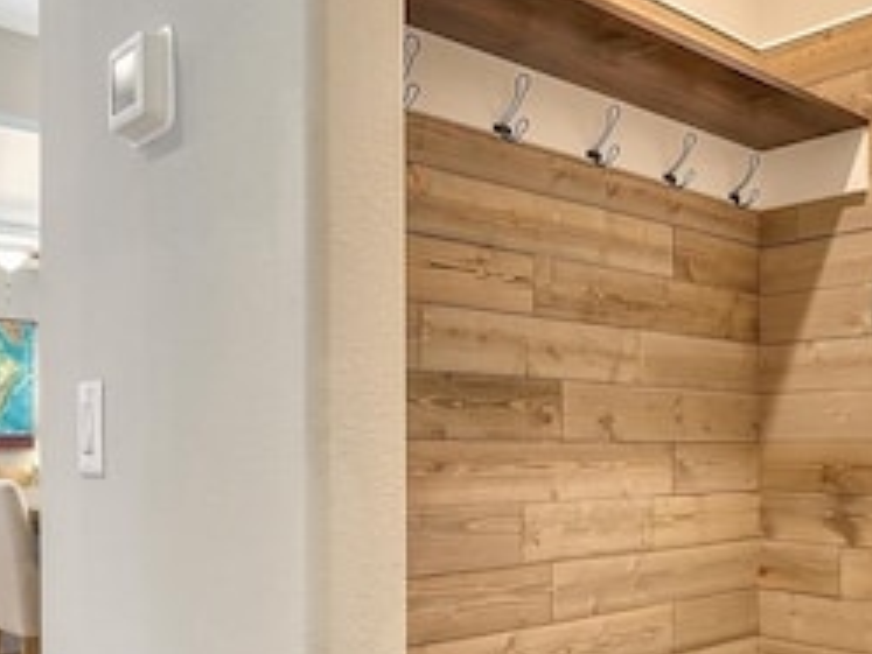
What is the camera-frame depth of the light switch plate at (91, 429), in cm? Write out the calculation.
Edges: (90, 380), (90, 478)
True size across the view: about 13.1 cm
Size in the image = 478 - 380 = 98 px
Focal length: about 1030 px
Distance = focal length * true size / size in the image = 1030 * 13.1 / 98 = 137.7 cm
